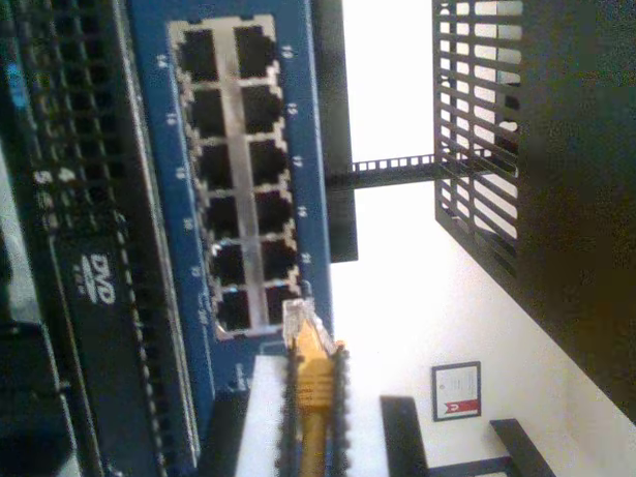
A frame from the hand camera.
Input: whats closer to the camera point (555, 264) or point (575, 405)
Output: Point (555, 264).
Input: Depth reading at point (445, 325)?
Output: 404.2cm.
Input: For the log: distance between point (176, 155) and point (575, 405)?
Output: 454.6cm.
